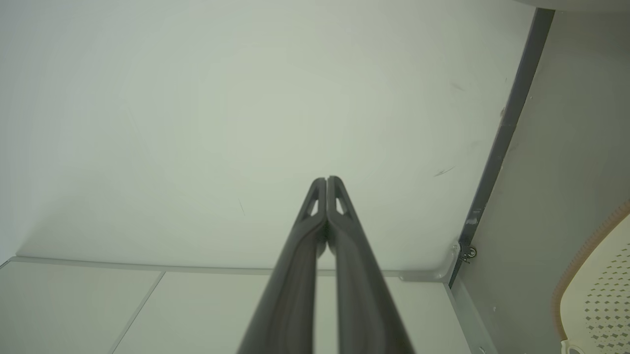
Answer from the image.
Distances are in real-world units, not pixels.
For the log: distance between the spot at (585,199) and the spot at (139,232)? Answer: roughly 1452 mm
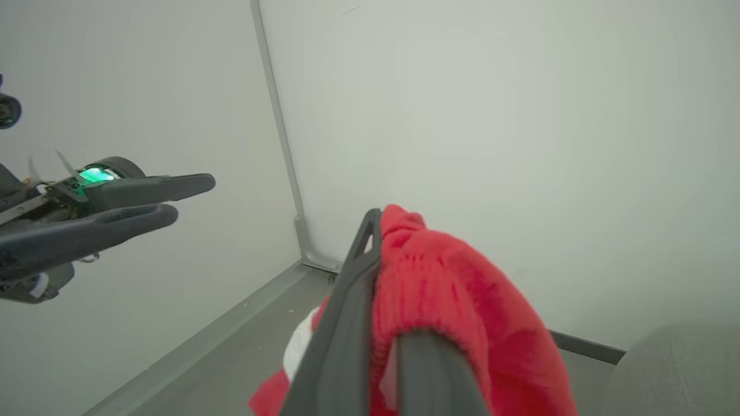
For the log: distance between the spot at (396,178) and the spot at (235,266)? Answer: roughly 605 mm
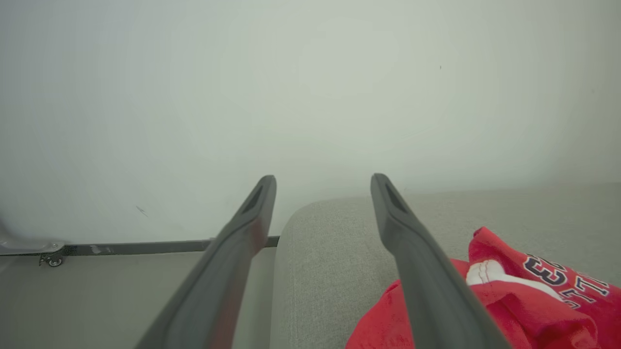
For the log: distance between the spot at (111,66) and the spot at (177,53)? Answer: roughly 174 mm
